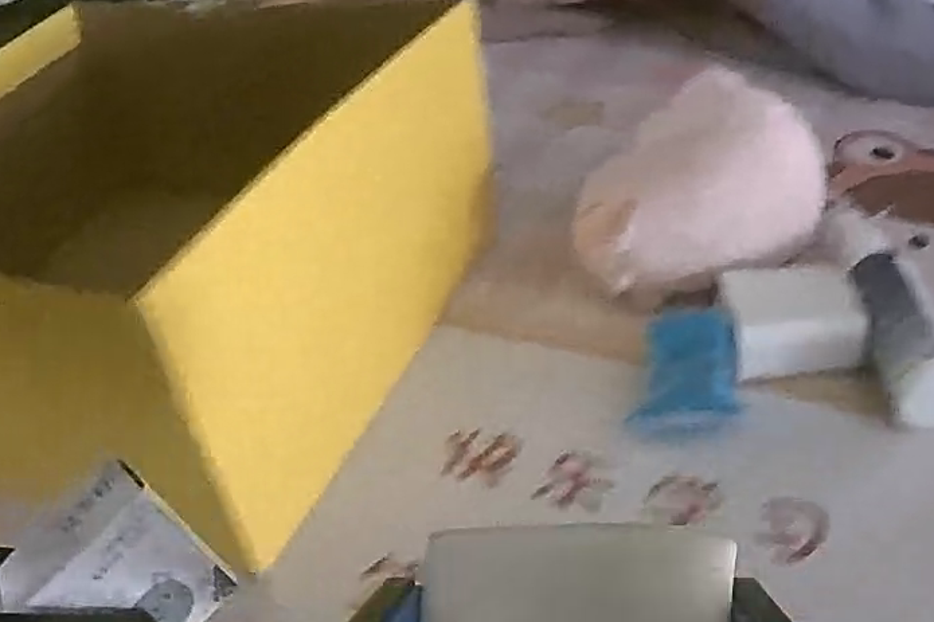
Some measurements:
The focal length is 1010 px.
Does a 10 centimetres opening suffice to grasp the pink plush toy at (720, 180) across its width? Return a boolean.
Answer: true
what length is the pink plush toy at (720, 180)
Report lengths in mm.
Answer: approx. 108 millimetres
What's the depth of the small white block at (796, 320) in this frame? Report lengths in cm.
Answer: approx. 37.5 centimetres
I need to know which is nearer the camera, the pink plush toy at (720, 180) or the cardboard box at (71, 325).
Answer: the cardboard box
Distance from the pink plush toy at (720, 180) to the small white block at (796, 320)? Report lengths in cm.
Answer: approx. 6.4 centimetres
